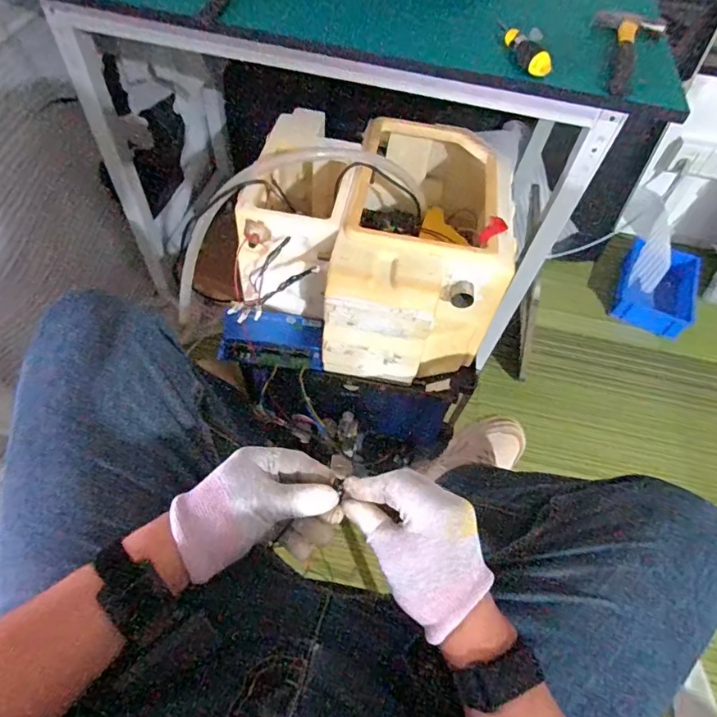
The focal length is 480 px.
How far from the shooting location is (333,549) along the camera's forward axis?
0.691 meters

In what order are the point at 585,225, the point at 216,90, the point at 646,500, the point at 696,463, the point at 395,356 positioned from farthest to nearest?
the point at 585,225 > the point at 216,90 > the point at 696,463 > the point at 395,356 > the point at 646,500

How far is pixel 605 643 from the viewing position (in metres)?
0.364

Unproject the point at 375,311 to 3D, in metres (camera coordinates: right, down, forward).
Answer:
(0.021, -0.060, 0.619)

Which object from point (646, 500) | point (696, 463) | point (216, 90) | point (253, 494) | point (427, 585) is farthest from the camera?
point (216, 90)

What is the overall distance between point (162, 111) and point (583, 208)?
120.2 centimetres

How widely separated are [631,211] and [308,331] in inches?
44.67

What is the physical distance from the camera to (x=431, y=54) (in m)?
0.782

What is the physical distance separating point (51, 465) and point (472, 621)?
33.7 centimetres

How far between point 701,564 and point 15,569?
20.84 inches

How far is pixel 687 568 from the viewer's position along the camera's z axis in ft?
1.254

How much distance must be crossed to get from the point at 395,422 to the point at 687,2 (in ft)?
3.828

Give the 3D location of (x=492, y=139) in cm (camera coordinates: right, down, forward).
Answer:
(34.4, -56.1, 124.3)

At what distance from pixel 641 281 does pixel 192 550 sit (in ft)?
4.765

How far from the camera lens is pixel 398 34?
2.575ft

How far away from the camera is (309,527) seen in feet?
1.244

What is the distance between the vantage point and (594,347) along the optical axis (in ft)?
4.415

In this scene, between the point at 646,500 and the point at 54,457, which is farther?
the point at 646,500

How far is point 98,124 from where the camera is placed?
0.921m

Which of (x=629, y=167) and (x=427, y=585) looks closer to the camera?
(x=427, y=585)

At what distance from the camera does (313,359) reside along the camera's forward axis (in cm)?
74.8

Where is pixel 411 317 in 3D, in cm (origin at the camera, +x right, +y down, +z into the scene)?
(6.8, -5.3, 61.9)

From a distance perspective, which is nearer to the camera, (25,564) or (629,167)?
(25,564)
